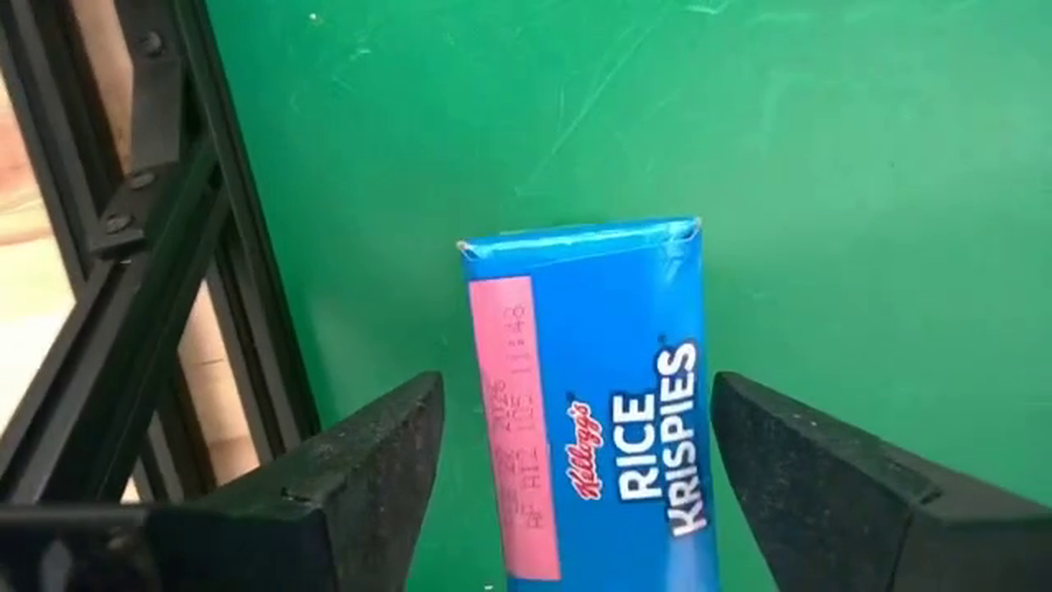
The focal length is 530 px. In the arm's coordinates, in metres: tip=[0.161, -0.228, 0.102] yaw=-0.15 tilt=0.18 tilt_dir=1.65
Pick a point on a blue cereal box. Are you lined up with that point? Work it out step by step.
Blue cereal box: pixel (582, 290)
Spot straight below the gripper: (579, 393)
Gap right in the image ≈ -0.001 m
Gap up in the image ≈ 0.024 m
Image right, in the arm's axes = (cos(yaw), sin(yaw)) = (cos(-0.15), sin(-0.15)) = (0.989, -0.149)
Image up, in the arm's axes = (-sin(yaw), cos(yaw)) = (0.149, 0.989)
Move = gap right × image right + gap up × image up = -0.001 × (0.989, -0.149) + 0.024 × (0.149, 0.989) = (0.003, 0.024) m
New position = tip + move = (0.161, -0.228) + (0.003, 0.024) = (0.164, -0.204) m
Length of the move = √(0.003² + 0.024²) = 0.024 m
Lined up (within 0.02 m)? 0.024 ≥ 0.02, so no
